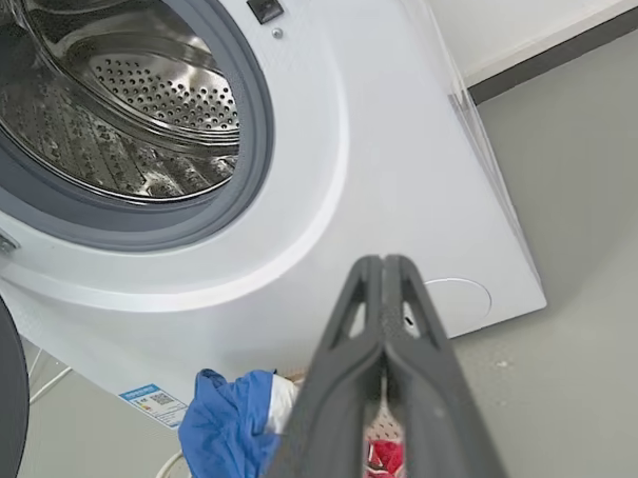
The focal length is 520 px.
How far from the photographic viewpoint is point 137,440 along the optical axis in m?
0.953

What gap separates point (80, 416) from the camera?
1116 millimetres

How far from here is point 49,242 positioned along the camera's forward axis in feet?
2.042

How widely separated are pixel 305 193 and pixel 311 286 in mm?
123

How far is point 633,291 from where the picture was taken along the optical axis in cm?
60.0

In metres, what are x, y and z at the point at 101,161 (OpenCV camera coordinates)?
(-0.340, -0.123, 0.858)

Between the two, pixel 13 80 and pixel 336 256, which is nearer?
pixel 336 256

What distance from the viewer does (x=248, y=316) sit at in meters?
0.653

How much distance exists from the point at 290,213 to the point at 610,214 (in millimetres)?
465

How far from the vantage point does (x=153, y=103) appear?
0.915m

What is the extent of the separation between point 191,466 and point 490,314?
39.3cm

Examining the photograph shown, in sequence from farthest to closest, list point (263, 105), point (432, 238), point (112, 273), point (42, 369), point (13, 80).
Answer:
point (42, 369) > point (13, 80) > point (112, 273) > point (432, 238) > point (263, 105)

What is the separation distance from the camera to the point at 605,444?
1.656 ft

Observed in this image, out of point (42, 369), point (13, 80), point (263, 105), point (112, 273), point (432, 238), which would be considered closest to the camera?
point (263, 105)

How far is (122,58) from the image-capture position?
0.871m

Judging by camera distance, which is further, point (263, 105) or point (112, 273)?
point (112, 273)

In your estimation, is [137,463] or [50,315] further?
[137,463]

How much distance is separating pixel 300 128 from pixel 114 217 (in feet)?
0.889

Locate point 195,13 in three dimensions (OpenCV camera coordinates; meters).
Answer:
(-0.100, -0.185, 0.436)

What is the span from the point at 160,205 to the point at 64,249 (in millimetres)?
115

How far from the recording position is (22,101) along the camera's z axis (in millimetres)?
807

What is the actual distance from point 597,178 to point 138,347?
0.706 m

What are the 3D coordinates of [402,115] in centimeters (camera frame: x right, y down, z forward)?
(7.4, -11.1, 45.9)
